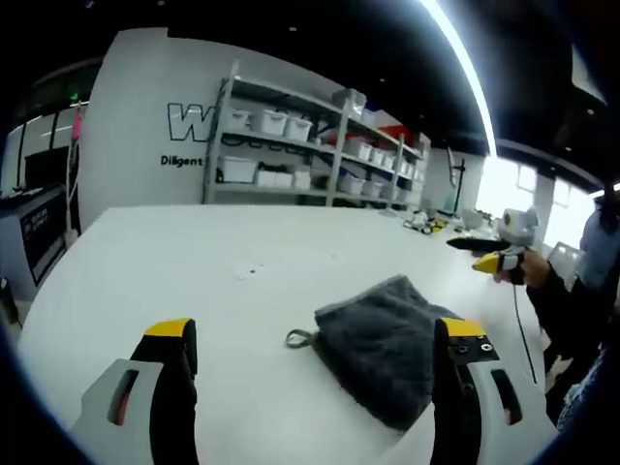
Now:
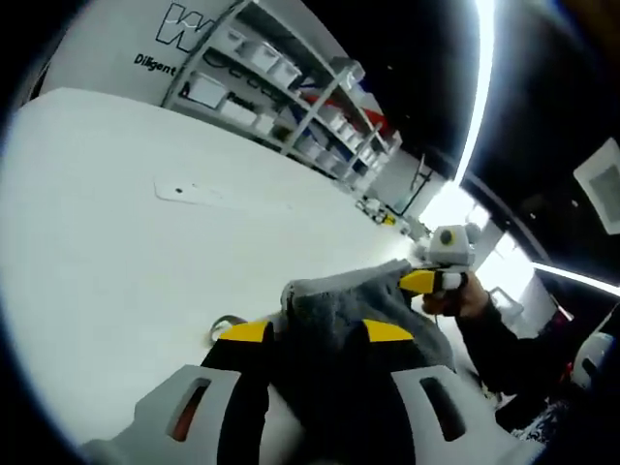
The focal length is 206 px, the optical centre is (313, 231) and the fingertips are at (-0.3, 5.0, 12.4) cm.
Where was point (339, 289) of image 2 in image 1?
[352, 302]
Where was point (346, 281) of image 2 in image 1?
[359, 292]
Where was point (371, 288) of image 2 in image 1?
[374, 296]
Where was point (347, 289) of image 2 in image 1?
[356, 301]
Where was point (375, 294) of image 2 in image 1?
[377, 299]
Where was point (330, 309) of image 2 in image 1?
[344, 317]
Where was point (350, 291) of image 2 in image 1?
[357, 302]
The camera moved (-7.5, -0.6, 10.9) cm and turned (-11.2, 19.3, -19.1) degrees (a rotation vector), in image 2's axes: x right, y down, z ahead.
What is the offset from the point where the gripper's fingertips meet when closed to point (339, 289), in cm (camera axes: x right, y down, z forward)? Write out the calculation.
Same point in image 1: (352, 302)
Lens distortion: small
Corrected for the turn = (352, 302) rotated by (11.2, -19.3, 19.1) degrees = (265, 257)
Disparity in x = 265 - 339 = -74 px
Pixels from centre = 265 - 313 = -48 px
Depth = (focal length * move right - pixels from centre * move ahead) / disparity = (206 * (-7.5) - (-48) * 10.9) / (-74) = (-1545 - (-523.2)) / (-74) = -1021.8 / (-74) = 13.8 cm
Right of the camera = (x - centre x) * depth / focal length = (339 - 313) * 13.8 / 206 = 1.7 cm
Down from the camera = (y - centre y) * depth / focal length = (289 - 231) * 13.8 / 206 = 3.9 cm
Offset = (right, down, depth) - fingertips = (1.7, 3.9, 13.8) - (-0.3, 5.0, 12.4) = (2.0, -1.1, 1.4) cm
If I closed now, would that point be between the fingertips? maybe
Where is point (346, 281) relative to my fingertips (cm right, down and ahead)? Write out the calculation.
Same point in image 1: (359, 292)
Lens distortion: small
Corrected for the turn = (359, 292) rotated by (11.2, -19.3, 19.1) degrees = (274, 250)
Disparity in x = 274 - 346 = -72 px
Pixels from centre = 274 - 313 = -39 px
Depth = (focal length * move right - pixels from centre * move ahead) / disparity = (206 * (-7.5) - (-39) * 10.9) / (-72) = (-1545 - (-425.1)) / (-72) = -1119.9 / (-72) = 15.6 cm
Right of the camera = (x - centre x) * depth / focal length = (346 - 313) * 15.6 / 206 = 2.5 cm
Down from the camera = (y - centre y) * depth / focal length = (281 - 231) * 15.6 / 206 = 3.8 cm
Offset = (right, down, depth) - fingertips = (2.5, 3.8, 15.6) - (-0.3, 5.0, 12.4) = (2.8, -1.2, 3.2) cm
If I closed now, would that point be between the fingertips? no
